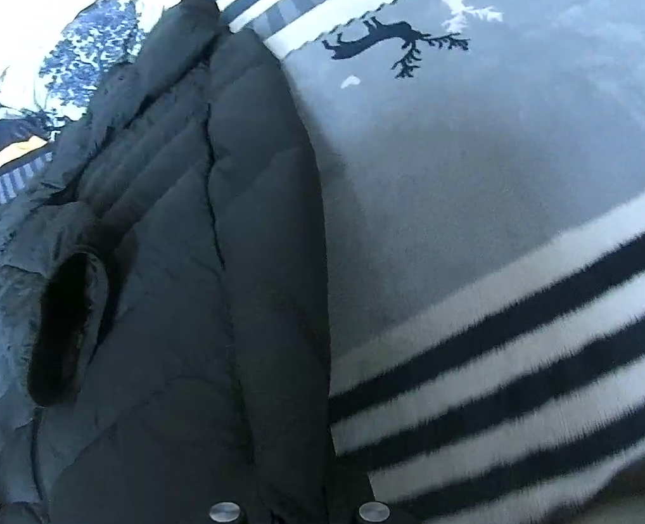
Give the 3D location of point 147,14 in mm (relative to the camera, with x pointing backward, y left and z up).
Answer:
(-612, 325, 517)

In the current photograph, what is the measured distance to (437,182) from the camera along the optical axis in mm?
158

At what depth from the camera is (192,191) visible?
0.724 ft

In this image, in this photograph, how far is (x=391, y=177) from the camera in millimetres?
172

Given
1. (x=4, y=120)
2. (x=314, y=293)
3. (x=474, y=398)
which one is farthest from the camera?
(x=4, y=120)

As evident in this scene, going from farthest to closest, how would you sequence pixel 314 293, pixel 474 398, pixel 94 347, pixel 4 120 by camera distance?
pixel 4 120 → pixel 94 347 → pixel 314 293 → pixel 474 398

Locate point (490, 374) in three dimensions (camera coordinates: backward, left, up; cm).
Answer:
(-11.6, -5.6, -3.4)

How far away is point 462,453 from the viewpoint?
0.109 metres

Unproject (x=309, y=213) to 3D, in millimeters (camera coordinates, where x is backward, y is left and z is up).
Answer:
(-160, 5, 20)

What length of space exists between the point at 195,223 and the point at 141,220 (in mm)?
53

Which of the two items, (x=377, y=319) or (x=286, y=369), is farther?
(x=377, y=319)

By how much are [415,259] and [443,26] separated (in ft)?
0.532

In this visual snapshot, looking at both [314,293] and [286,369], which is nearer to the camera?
[286,369]

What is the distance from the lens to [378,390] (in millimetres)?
134

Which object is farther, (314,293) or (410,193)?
(410,193)

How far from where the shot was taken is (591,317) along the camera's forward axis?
105 mm

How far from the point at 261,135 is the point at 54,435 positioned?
0.672 ft

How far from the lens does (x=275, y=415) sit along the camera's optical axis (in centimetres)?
10.3

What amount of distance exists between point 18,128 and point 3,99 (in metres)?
0.114

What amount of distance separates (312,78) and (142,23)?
2.084ft

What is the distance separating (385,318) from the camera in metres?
0.145

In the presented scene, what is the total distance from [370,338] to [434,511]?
0.222ft

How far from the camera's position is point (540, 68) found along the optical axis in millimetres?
155
